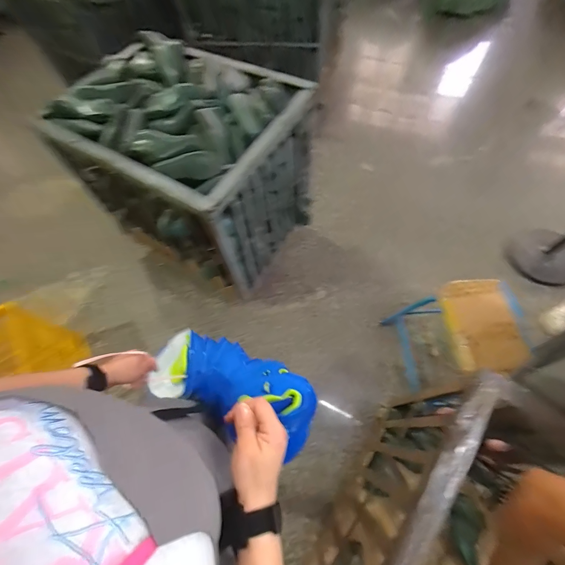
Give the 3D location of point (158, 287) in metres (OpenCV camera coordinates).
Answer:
(-0.697, 0.027, 1.643)

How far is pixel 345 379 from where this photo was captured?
1.293 metres

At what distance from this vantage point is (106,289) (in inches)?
65.99

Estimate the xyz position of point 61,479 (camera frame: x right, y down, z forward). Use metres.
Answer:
(-0.146, 0.130, 0.194)

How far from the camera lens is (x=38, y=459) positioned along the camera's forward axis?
0.644ft

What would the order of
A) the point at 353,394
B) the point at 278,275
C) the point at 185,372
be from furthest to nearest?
the point at 278,275, the point at 353,394, the point at 185,372

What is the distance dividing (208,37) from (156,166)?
122.4 centimetres

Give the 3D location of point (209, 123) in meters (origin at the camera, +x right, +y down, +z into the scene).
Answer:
(-0.234, -0.511, 0.943)

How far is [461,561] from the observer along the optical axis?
2.827ft

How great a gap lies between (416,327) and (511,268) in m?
0.648

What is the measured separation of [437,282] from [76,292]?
1901mm

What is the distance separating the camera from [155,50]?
3.610 ft

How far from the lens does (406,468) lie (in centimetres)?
84.7

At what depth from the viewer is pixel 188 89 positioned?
0.918m

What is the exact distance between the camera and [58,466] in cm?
19.8

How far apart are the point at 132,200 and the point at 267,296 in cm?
73.3

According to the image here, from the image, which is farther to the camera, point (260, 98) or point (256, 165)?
point (260, 98)

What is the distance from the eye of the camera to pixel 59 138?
0.985 m

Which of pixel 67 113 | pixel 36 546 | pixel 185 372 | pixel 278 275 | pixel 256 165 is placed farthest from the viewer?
pixel 278 275

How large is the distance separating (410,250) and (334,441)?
3.083ft

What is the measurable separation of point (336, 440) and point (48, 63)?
2.929 metres

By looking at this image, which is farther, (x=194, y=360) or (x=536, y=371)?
(x=194, y=360)

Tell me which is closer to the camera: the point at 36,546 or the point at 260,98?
the point at 36,546
